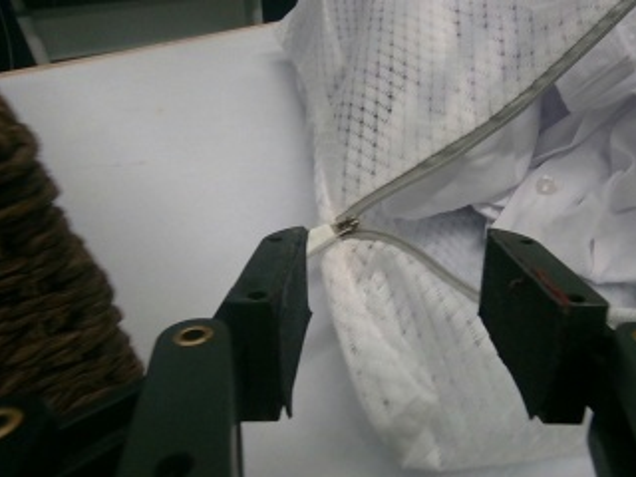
Q: What's the spatial distance between the surface at (265, 58) and the surface at (229, 58)? [centimetres] Answer in JSON.
A: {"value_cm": 3.2}
Q: Camera distance of the surface at (253, 287)? [centimetres] Answer in JSON.
A: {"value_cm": 7.8}
Q: From where this photo was taken, how far away is the surface at (225, 50)? [centimetres] Answer in JSON.
A: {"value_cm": 41.7}
Q: the depth at the surface at (354, 273)? [centimetres] Answer in JSON.
A: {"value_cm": 16.1}
Q: From where this photo was taken, how far away is the surface at (229, 58)? [centimetres] Answer in JSON.
A: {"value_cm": 40.0}
Q: How far away does the surface at (265, 58) sit from the point where this was shot? [centimetres] Answer in JSON.
A: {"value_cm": 40.1}
Q: Depth of the surface at (110, 352) from the viewer? [centimetres] Answer in JSON.
A: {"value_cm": 10.7}
Q: Along the viewing direction, how far away is the surface at (52, 394)? [centimetres] Answer in JSON.
A: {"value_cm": 10.0}
